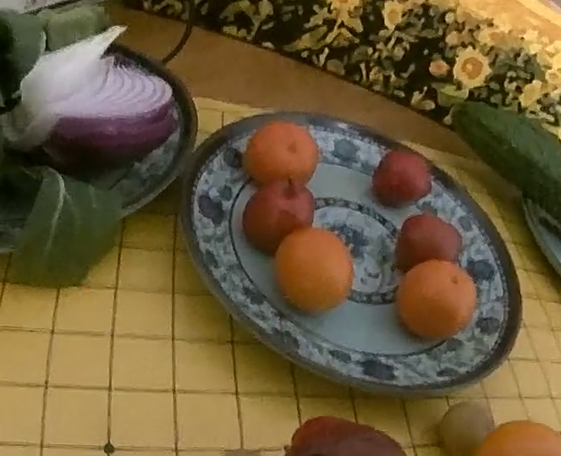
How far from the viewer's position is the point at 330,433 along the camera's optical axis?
0.116 m

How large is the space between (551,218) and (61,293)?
0.325 meters

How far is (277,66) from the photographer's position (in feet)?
1.263

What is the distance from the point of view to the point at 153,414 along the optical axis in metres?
0.168

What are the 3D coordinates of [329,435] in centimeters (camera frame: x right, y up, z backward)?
(1.1, -4.9, -11.5)

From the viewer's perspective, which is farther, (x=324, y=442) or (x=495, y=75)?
(x=495, y=75)

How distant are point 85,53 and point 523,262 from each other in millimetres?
274

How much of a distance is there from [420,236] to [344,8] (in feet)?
0.718

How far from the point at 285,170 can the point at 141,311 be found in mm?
93

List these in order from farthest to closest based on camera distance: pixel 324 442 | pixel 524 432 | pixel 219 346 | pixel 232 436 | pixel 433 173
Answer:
pixel 433 173 → pixel 219 346 → pixel 232 436 → pixel 524 432 → pixel 324 442

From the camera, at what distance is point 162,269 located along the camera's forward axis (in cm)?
21.4

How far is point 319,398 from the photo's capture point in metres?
0.192

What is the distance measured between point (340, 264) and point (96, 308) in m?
0.097

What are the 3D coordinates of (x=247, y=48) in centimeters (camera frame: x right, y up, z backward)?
(-2.8, 14.3, -39.4)

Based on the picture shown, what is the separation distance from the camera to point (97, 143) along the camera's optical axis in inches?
7.56

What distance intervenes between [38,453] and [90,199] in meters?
0.094

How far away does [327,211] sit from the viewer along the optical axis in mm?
265

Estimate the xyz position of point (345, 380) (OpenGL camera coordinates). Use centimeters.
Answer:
(2.3, -5.4, -17.9)

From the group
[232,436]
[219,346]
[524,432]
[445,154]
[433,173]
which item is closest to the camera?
[524,432]

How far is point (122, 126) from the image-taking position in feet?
0.634

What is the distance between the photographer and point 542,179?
0.996 feet

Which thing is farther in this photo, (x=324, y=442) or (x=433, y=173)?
(x=433, y=173)

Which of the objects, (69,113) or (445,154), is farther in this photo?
(445,154)
